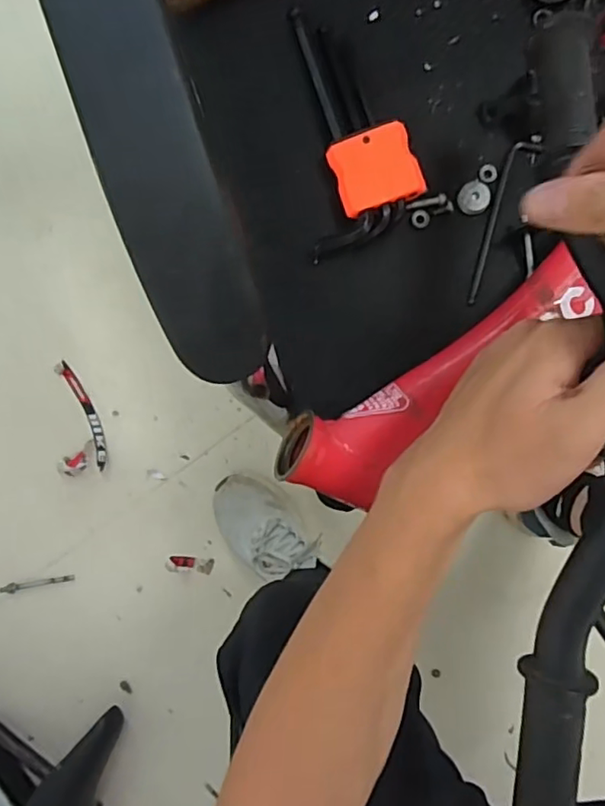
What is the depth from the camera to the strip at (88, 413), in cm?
88.0
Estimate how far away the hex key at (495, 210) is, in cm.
40.7
